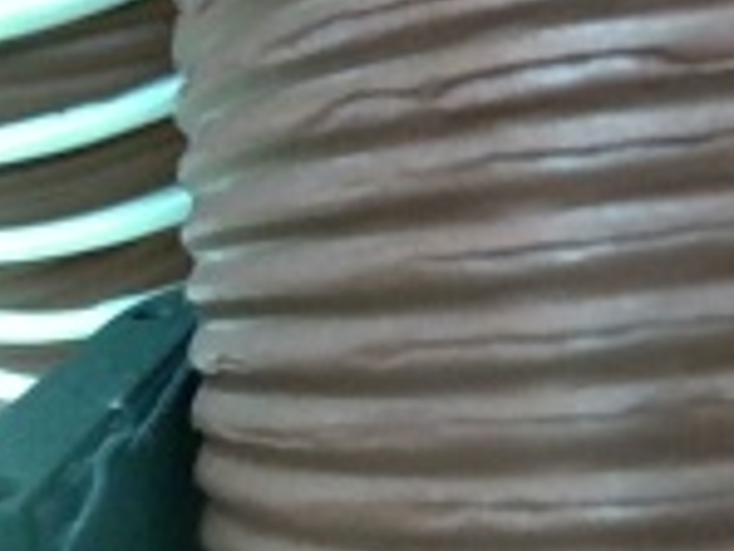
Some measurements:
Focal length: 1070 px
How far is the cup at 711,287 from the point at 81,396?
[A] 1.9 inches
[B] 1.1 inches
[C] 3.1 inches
A
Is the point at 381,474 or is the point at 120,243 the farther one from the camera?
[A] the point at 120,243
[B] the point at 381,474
A
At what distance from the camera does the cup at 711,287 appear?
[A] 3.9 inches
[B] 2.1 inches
B
